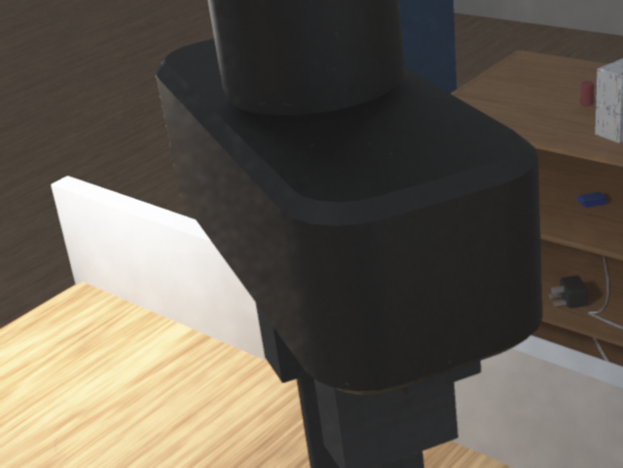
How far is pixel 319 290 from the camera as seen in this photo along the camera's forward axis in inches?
8.86

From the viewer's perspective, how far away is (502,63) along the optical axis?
1706mm

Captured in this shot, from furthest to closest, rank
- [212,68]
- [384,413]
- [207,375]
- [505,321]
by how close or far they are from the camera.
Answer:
1. [207,375]
2. [212,68]
3. [384,413]
4. [505,321]

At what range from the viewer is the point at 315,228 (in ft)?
0.715

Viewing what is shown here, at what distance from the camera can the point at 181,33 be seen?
168.09 inches

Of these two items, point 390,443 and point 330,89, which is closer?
point 330,89

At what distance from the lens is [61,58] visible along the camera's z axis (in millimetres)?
4155

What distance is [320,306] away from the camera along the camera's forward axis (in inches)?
8.94

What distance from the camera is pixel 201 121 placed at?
277 mm

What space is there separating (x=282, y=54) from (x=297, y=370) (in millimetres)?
117

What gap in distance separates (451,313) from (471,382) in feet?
1.781

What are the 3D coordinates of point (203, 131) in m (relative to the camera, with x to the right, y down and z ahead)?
(-0.028, -0.026, 0.275)

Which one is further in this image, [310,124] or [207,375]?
[207,375]

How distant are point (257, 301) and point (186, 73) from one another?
7.4cm

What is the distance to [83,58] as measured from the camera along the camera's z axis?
13.514 feet

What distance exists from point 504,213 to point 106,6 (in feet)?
15.398

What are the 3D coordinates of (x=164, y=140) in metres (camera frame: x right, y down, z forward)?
(-0.462, -0.291, 3.347)

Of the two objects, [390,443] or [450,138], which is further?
[390,443]

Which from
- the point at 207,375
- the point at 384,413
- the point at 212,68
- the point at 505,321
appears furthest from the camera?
the point at 207,375

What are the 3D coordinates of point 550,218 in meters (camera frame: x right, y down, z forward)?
(0.344, -0.022, 1.537)

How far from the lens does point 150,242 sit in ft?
3.128

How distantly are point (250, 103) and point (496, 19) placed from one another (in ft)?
12.836
